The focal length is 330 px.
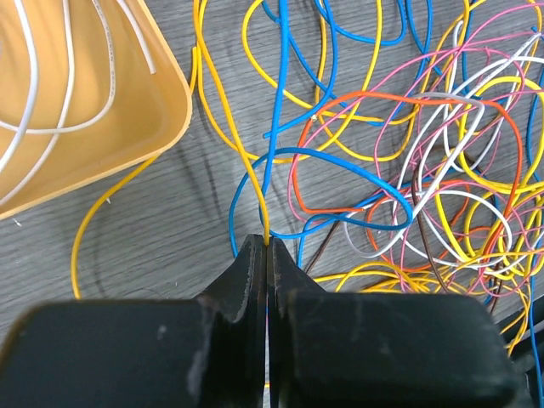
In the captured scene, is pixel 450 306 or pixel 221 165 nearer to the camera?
pixel 450 306

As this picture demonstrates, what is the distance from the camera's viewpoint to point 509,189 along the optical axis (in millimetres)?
195

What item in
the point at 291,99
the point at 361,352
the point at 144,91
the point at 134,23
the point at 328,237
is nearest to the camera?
the point at 361,352

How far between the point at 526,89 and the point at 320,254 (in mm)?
177

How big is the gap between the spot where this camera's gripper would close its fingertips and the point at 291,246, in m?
0.03

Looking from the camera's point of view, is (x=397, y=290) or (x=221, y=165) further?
(x=397, y=290)

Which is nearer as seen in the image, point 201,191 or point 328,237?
point 201,191

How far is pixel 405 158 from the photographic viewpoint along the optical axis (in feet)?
0.62

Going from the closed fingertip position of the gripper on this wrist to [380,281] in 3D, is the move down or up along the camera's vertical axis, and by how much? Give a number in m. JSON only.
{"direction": "down", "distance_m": 0.027}

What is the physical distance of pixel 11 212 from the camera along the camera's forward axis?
0.08 meters

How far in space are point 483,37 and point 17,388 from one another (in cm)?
25.5

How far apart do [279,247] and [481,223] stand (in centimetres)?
16.7

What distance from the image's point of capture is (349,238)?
18.8 centimetres

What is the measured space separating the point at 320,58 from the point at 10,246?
16.1 centimetres

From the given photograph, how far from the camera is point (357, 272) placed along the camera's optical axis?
0.19m

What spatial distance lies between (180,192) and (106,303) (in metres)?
0.12

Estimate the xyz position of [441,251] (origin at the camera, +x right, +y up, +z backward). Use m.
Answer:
(0.107, -0.029, -0.211)

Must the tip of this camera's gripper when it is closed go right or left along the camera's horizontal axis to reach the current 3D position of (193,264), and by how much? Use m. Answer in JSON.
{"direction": "left", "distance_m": 0.035}

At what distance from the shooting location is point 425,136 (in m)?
0.19

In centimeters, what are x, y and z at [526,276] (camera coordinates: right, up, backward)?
(17.7, -4.9, -23.0)

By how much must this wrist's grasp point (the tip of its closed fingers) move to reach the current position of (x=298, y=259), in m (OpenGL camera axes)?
(0.017, -0.010, -0.029)

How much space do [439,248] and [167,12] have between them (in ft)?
0.65

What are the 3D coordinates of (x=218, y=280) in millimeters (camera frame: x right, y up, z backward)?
(-15, -21, -94)

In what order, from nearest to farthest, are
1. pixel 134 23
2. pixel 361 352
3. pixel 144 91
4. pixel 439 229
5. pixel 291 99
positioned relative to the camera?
pixel 361 352 < pixel 134 23 < pixel 144 91 < pixel 291 99 < pixel 439 229

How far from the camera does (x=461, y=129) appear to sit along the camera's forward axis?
0.19 metres

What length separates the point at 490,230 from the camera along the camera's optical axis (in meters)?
0.20

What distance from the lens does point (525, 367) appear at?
10.51 inches
